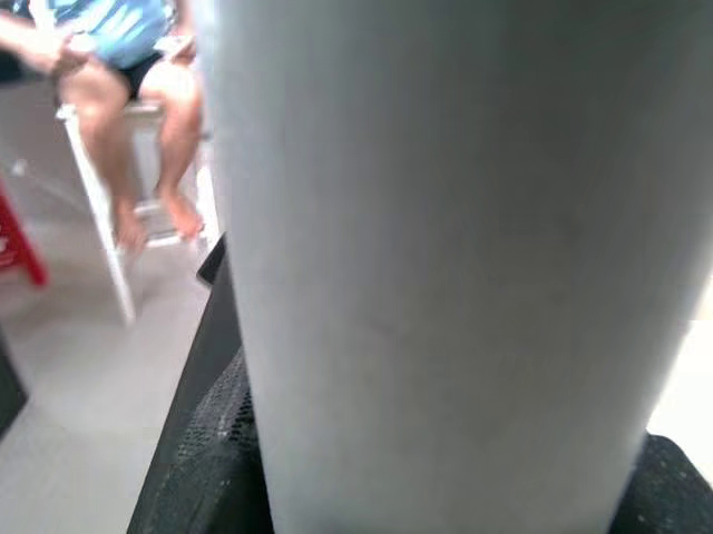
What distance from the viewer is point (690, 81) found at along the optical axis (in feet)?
0.14

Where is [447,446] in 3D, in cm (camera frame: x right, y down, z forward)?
(1.1, 2.3, 5.7)

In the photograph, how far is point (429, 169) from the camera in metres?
0.04

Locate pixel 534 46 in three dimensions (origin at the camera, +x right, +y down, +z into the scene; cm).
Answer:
(1.5, -1.9, 3.9)

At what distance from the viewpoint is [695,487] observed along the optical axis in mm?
61

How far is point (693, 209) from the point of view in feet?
0.15

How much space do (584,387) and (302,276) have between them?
0.04 meters

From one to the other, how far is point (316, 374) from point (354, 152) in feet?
0.09

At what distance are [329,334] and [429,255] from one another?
16 mm

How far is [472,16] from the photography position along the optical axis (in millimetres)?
38

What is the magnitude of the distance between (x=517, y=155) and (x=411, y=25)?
0.60 inches

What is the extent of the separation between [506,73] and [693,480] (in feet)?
0.20

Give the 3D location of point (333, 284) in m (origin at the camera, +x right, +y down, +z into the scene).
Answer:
(-0.003, 0.002, 0.051)

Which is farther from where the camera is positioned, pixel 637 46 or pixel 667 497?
pixel 667 497

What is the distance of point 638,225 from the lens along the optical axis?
4.6cm

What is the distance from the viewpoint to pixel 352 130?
0.04 meters

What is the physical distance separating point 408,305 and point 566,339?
1.8cm

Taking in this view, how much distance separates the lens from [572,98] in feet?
0.13

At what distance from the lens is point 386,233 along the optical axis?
0.155 feet
